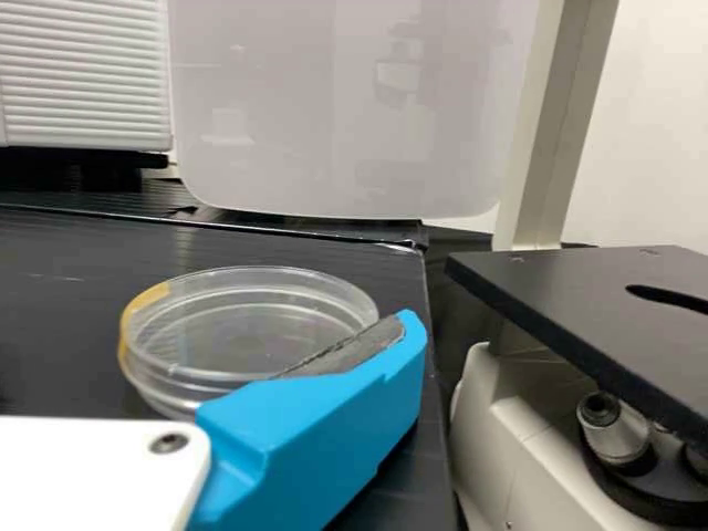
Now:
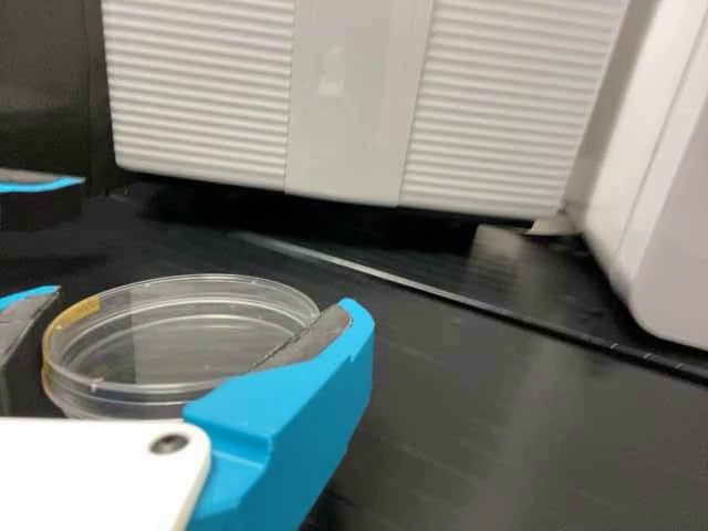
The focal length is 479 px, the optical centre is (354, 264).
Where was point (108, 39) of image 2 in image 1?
out of view
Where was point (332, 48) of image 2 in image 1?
out of view
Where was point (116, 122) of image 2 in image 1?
out of view
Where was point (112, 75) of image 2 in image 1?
out of view
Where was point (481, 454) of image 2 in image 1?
out of view
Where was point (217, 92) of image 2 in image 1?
out of view
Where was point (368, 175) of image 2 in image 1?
out of view
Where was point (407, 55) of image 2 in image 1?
out of view
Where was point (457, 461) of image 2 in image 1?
out of view
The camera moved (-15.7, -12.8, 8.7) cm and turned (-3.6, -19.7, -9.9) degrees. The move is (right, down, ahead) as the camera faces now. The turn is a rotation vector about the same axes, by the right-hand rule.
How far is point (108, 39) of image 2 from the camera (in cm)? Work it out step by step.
In image 1: out of view, so can't triangulate
Depth ≈ 32.1 cm
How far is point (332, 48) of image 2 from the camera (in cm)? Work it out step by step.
In image 1: out of view, so can't triangulate
Depth ≈ 31.5 cm
